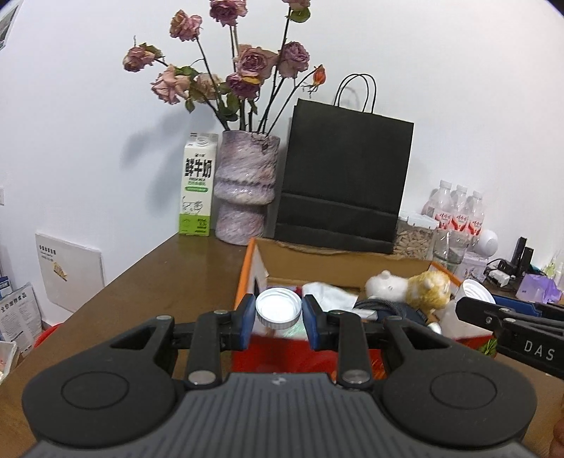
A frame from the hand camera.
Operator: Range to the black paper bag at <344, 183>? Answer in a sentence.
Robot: The z-distance from the camera to the black paper bag at <344, 183> is 528 millimeters.
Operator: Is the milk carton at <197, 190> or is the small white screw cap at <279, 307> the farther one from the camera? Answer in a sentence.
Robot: Out of the milk carton at <197, 190> and the small white screw cap at <279, 307>, the one further from the camera is the milk carton.
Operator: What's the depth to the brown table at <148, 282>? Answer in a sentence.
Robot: The brown table at <148, 282> is at a depth of 370 millimeters.
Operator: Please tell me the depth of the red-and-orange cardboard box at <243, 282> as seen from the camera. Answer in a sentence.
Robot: The distance between the lens and the red-and-orange cardboard box at <243, 282> is 267 millimeters.
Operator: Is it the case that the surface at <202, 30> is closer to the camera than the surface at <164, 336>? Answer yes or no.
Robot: no
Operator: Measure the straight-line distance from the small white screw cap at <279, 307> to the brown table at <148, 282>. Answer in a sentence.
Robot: A straight line from the small white screw cap at <279, 307> to the brown table at <148, 282> would be 305 millimeters long.
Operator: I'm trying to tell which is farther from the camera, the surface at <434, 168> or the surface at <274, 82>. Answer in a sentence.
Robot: Of the two, the surface at <434, 168> and the surface at <274, 82>, the farther is the surface at <434, 168>.
